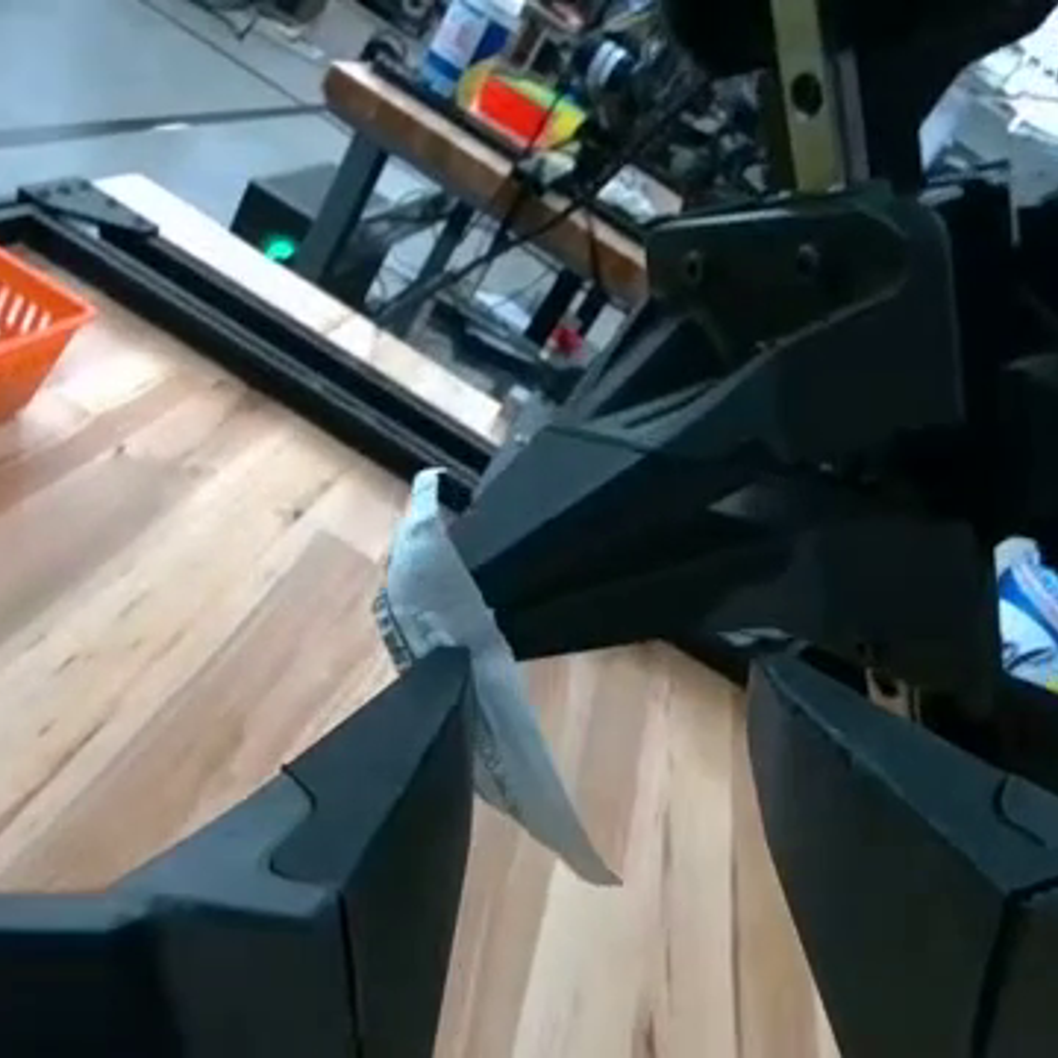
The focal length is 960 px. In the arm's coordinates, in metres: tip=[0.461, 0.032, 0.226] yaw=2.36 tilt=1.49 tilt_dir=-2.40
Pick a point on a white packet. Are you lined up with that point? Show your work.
White packet: at (433, 615)
Where the gripper would land if lowered straight down: (551, 794)
Error right in the picture ≈ -0.023 m
Error up in the picture ≈ 0.005 m
Picture right, in the arm's axes = (cos(yaw), sin(yaw)) = (cos(2.36), sin(2.36)) = (-0.710, 0.704)
Picture up, in the arm's axes = (-sin(yaw), cos(yaw)) = (-0.704, -0.710)
Move = error right · picture right + error up · picture up = -0.023 · (-0.710, 0.704) + 0.005 · (-0.704, -0.710) = (0.013, -0.020) m
Goal = tip + move = (0.461, 0.032) + (0.013, -0.020) = (0.474, 0.012) m
Distance to move = √(0.013² + (-0.020)²) = 0.024 m
Lined up (within 0.02 m)? 0.024 ≥ 0.02, so no
